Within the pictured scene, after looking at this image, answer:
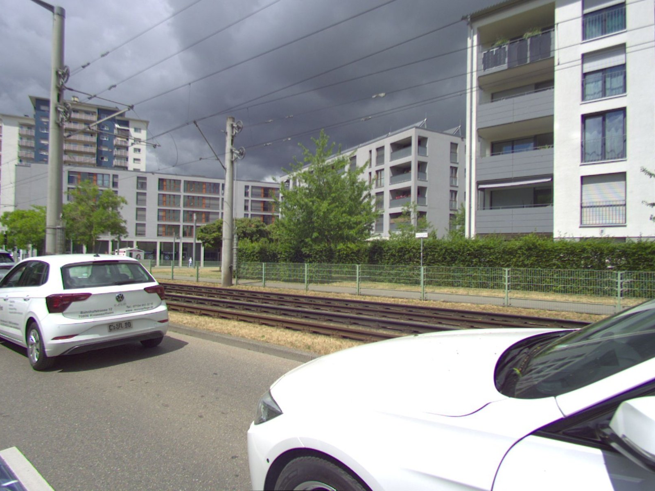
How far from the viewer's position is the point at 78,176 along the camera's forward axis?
224 feet

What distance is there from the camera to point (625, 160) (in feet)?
60.0

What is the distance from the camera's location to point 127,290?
17.3ft

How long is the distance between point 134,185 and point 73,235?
30142mm

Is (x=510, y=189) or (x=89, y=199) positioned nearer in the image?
(x=510, y=189)

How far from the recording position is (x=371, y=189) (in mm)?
20979

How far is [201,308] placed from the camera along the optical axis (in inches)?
417

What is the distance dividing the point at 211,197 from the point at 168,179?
8.48m

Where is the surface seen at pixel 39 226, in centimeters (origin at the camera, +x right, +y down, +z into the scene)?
(-3595, -229, 4853)

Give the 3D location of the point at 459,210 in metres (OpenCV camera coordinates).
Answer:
(15.70, -4.03, 50.23)

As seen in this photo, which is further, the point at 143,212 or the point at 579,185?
the point at 143,212

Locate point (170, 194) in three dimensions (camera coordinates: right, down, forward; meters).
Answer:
(-29.44, -9.20, 74.86)

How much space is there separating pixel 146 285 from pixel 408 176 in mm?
44397

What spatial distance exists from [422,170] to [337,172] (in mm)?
28573

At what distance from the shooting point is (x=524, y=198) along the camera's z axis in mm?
22875

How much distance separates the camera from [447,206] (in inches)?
1939

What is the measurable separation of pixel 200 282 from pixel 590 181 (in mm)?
19212

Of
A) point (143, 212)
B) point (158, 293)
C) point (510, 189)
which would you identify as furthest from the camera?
point (143, 212)

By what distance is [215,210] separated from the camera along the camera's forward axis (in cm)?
7861

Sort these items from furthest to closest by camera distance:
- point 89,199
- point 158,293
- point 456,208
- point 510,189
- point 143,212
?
point 143,212 > point 456,208 > point 89,199 > point 510,189 > point 158,293

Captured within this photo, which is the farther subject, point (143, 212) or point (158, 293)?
point (143, 212)

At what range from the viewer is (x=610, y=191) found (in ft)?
61.5

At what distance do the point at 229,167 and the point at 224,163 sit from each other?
281 mm
